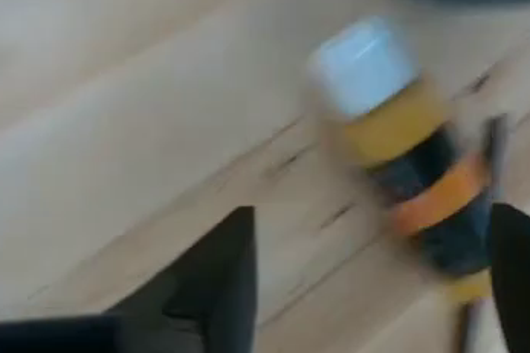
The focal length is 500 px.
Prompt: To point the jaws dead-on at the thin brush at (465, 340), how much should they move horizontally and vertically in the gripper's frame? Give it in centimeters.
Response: To line the gripper up with the thin brush at (465, 340) in its own frame, it should move 4.8 centimeters right and 8.9 centimeters down.

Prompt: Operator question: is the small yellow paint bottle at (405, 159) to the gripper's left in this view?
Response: No

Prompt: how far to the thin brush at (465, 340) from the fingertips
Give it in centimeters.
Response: Distance from the claw tips to the thin brush at (465, 340) is estimated at 12.2 centimeters.

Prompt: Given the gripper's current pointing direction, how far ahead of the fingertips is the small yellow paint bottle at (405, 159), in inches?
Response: The forward distance from the fingertips along the tool axis to the small yellow paint bottle at (405, 159) is 2.1 inches.

